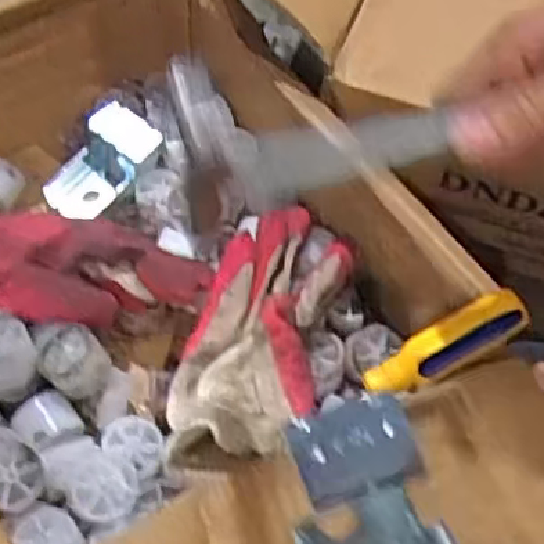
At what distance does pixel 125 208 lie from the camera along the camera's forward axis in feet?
1.950

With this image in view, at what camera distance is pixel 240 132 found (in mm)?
605

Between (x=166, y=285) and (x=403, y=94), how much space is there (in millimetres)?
179

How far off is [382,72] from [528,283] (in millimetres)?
191

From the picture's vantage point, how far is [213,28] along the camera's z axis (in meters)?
0.586

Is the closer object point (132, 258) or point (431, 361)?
point (431, 361)

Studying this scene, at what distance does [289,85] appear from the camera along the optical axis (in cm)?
53.0

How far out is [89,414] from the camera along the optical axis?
50.6 cm

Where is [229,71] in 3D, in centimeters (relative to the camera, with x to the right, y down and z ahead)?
(-3.0, -14.2, 60.7)

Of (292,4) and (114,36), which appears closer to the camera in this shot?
(114,36)

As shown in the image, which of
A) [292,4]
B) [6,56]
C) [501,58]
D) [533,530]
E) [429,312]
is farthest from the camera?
[292,4]

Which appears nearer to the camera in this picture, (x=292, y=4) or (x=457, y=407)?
(x=457, y=407)

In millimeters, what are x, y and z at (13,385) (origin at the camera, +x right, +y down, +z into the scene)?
(-148, 65, 493)

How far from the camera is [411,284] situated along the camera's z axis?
50.0 centimetres

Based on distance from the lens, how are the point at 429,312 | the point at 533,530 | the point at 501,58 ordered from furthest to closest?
1. the point at 429,312
2. the point at 533,530
3. the point at 501,58

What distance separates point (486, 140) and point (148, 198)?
292 mm

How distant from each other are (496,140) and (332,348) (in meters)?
0.224

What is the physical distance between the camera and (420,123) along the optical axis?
1.154 feet

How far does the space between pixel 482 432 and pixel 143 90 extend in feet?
1.159

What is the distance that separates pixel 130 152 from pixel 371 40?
180mm

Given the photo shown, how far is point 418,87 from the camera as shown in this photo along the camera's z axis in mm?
509

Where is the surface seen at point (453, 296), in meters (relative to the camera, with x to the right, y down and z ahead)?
(0.096, 0.013, 0.471)

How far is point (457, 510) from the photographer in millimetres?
429
